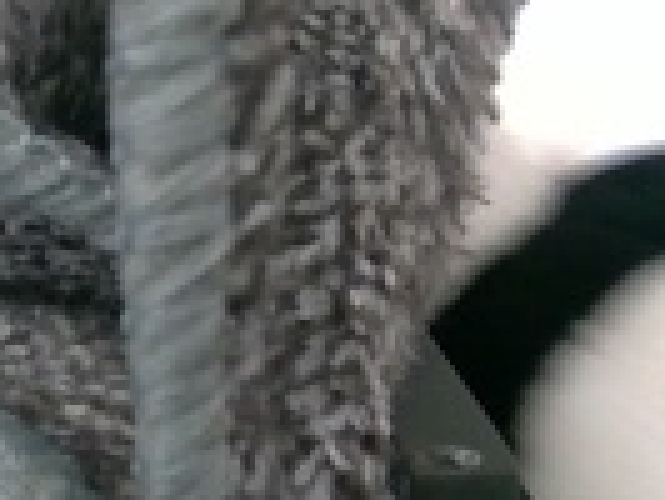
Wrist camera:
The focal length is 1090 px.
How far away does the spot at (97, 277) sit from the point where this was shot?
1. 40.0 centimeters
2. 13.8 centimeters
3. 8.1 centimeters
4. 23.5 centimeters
3. 8.1 centimeters
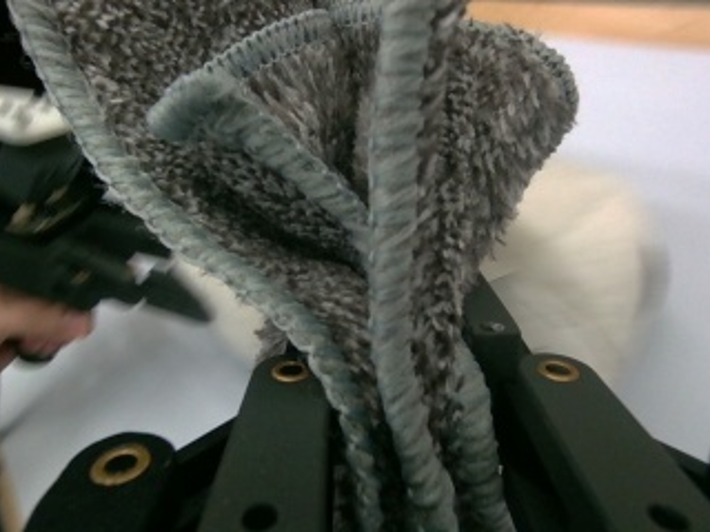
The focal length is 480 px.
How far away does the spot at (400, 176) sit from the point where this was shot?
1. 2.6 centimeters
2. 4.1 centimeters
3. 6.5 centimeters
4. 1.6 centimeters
3. 6.5 centimeters
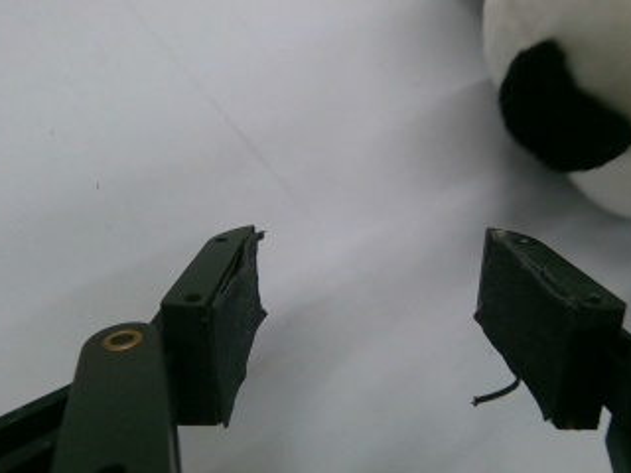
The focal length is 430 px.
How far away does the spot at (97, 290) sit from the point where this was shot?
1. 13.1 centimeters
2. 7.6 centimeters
1. 13.1 centimeters
